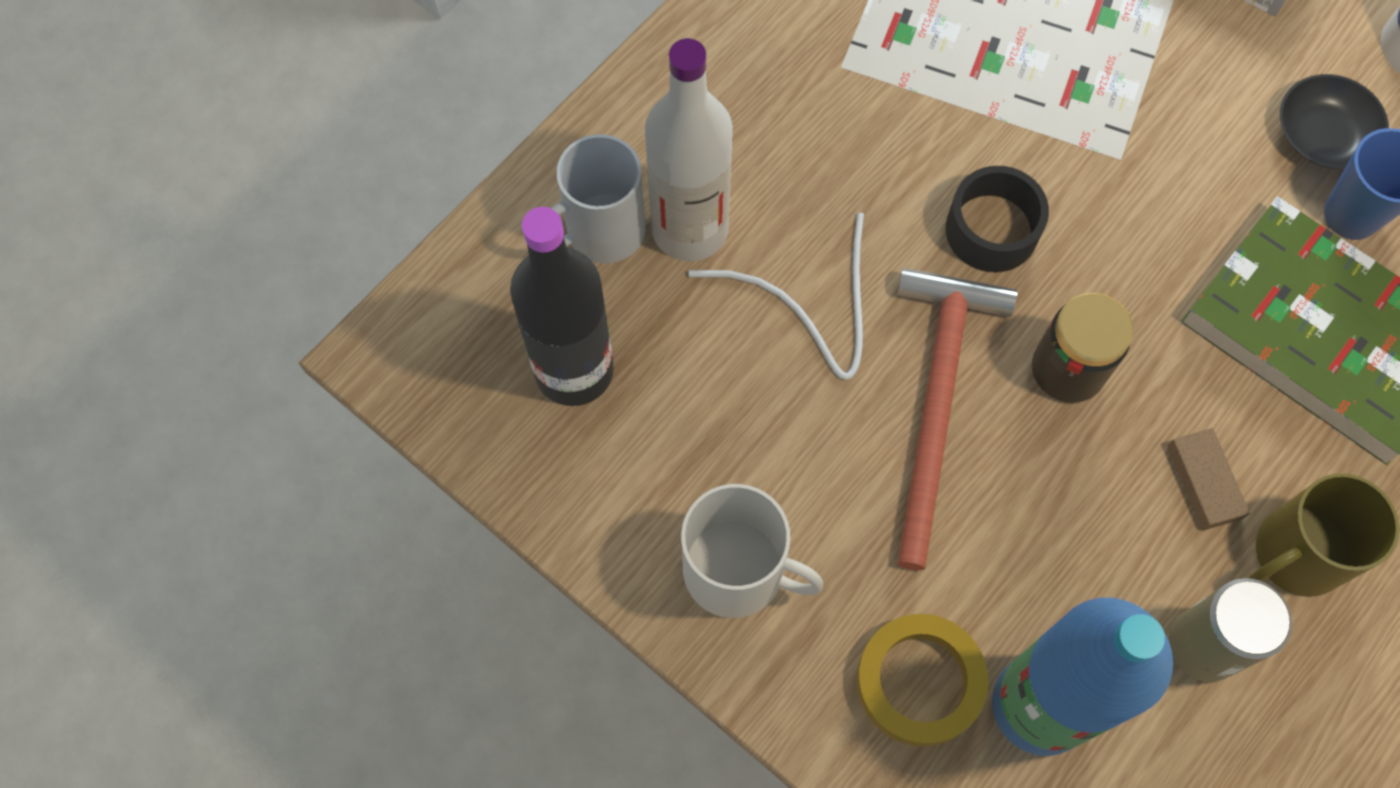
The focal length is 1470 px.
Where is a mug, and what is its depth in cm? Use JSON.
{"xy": [1335, 530], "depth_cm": 134.0}
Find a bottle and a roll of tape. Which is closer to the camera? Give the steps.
Bottle: pixel (1083, 677), depth ≈ 104.6 cm
Roll of tape: pixel (1011, 191), depth ≈ 144.4 cm
Depths: 104.6 < 144.4
Closer: bottle
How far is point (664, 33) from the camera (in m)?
1.53
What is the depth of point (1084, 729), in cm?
111.9
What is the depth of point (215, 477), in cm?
228.9
